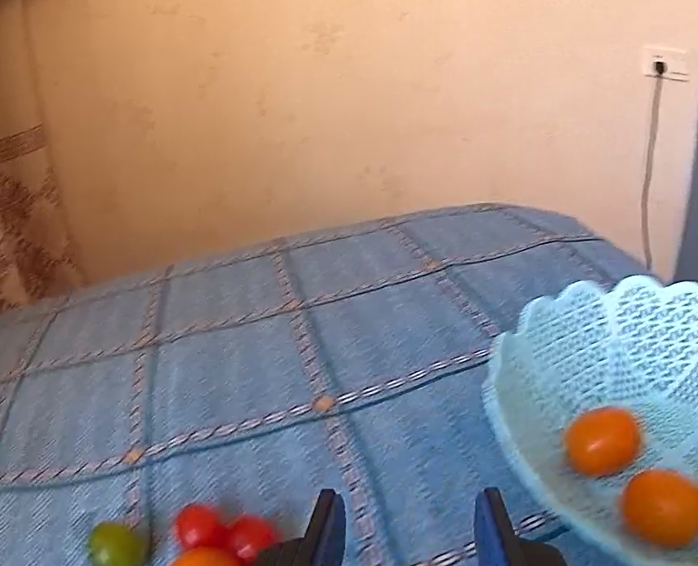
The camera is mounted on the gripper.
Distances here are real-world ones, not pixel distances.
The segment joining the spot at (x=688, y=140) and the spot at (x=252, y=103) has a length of one hundred twenty-one centimetres.
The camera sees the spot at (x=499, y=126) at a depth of one hundred thirteen centimetres.
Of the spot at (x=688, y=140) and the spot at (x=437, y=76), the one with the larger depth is the spot at (x=688, y=140).
